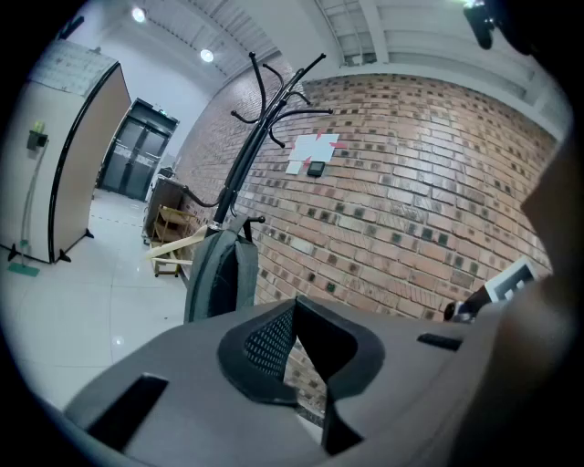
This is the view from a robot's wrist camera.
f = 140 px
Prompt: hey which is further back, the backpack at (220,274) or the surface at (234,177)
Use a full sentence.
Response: Ranking the backpack at (220,274) and the surface at (234,177) by depth, the farther comes out as the surface at (234,177).

